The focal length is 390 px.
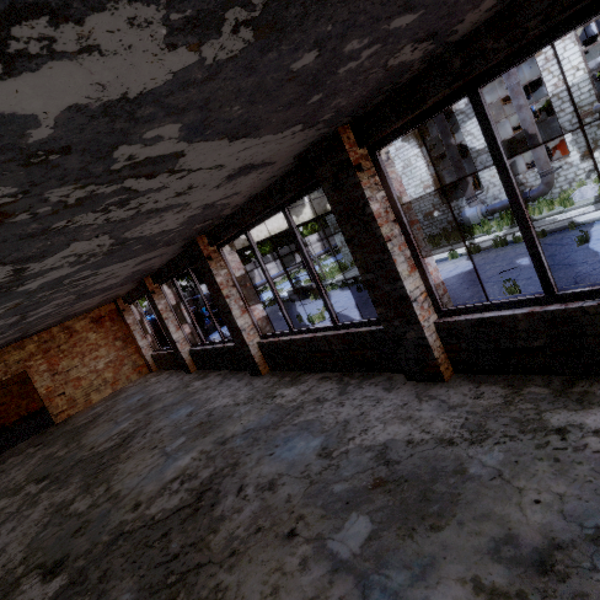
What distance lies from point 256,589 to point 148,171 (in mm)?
3277

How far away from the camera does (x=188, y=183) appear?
3.83 meters

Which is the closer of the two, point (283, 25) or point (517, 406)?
point (283, 25)

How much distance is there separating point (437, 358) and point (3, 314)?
6798 millimetres

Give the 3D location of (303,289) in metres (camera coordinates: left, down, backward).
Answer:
(-0.19, -0.69, -24.94)

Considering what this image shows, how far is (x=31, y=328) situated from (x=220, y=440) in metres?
8.47

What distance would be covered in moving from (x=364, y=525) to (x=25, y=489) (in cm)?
817

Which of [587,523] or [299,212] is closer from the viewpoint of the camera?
[587,523]

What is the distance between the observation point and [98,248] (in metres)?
4.90

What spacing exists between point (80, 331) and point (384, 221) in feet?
46.6

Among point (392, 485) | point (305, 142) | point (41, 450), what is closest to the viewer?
point (392, 485)

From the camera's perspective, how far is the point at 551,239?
13.3 meters

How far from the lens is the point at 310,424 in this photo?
5240mm

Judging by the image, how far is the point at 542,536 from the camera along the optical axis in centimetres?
244

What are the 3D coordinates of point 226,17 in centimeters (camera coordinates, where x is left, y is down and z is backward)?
(31, -118, -161)

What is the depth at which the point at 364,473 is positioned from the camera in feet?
12.4

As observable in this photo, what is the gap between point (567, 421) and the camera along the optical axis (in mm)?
3253

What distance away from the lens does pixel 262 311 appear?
8593 millimetres

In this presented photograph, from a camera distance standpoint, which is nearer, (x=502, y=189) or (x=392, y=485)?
(x=392, y=485)

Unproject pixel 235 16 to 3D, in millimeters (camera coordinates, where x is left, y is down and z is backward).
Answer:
(273, -1198, -1631)

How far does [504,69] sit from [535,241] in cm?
150

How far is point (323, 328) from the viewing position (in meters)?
6.61

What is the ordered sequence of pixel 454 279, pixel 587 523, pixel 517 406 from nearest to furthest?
pixel 587 523 → pixel 517 406 → pixel 454 279
